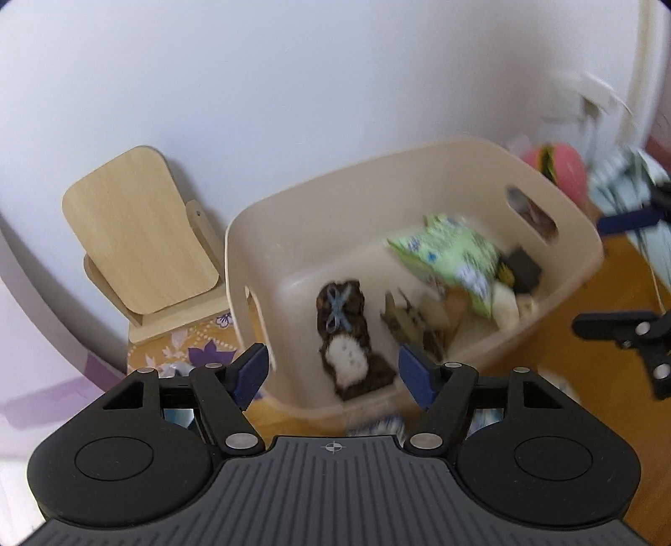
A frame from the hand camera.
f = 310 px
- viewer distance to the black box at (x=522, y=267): 25.8 cm.
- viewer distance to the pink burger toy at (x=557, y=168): 27.9 cm.
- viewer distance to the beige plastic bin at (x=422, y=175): 30.2 cm.
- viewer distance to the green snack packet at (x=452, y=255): 27.1 cm.
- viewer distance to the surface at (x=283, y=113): 26.9 cm.
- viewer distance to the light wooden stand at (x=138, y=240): 26.9 cm.
